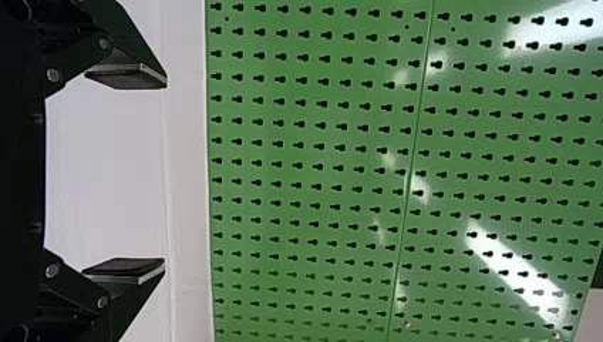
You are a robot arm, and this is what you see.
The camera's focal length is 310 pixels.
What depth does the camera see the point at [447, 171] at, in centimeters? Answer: 73.2 centimeters.
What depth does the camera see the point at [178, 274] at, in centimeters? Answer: 67.7 centimeters.
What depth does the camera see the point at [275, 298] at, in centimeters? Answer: 82.3 centimeters.
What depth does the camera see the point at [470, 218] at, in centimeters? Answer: 75.3 centimeters.
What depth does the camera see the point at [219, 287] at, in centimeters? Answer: 82.6 centimeters.
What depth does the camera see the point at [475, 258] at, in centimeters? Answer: 77.1 centimeters.
